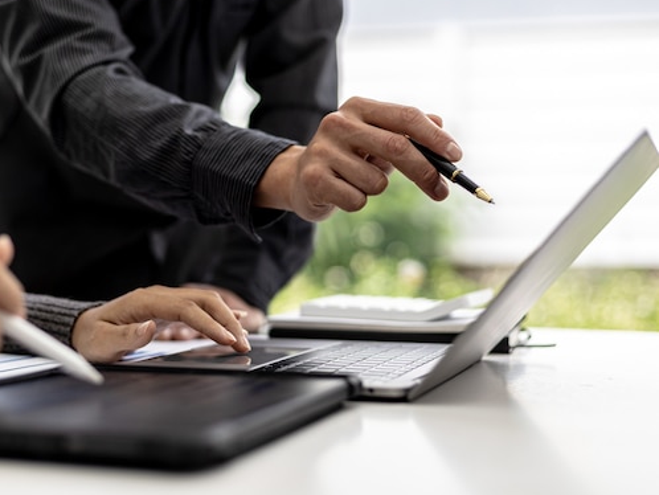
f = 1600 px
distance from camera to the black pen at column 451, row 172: 109 cm
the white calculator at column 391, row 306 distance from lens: 135 cm
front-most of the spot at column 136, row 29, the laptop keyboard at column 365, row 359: the laptop keyboard at column 365, row 359
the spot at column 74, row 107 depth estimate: 134 cm
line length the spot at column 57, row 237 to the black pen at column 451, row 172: 59 cm
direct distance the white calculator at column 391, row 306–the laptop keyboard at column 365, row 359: 25 cm
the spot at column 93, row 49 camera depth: 134 cm
